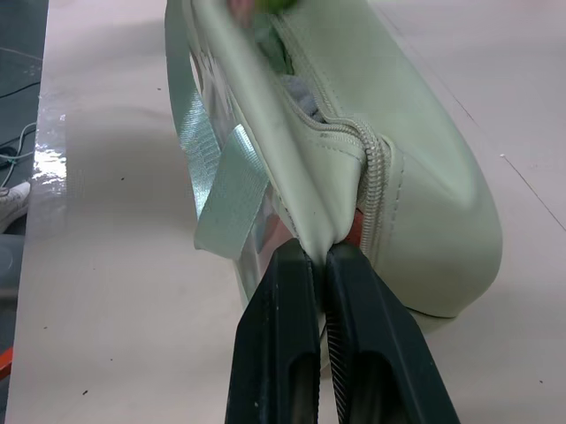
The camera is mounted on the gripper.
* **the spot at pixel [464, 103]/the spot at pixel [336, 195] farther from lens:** the spot at pixel [464, 103]
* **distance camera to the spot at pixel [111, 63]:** 35.0 centimetres
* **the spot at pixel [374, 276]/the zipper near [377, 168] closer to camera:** the spot at pixel [374, 276]
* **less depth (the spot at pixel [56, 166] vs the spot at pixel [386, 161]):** the spot at pixel [386, 161]
